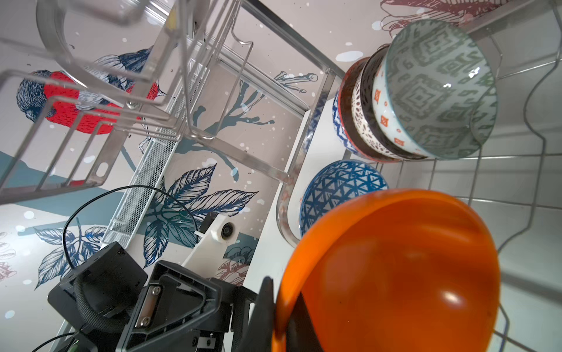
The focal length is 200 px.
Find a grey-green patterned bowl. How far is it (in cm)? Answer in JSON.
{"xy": [440, 83], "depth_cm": 21.1}
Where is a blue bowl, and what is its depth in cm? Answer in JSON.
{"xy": [348, 179], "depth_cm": 22.3}
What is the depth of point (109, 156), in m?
0.169
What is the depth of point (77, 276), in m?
0.204
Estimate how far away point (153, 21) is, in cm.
54.6
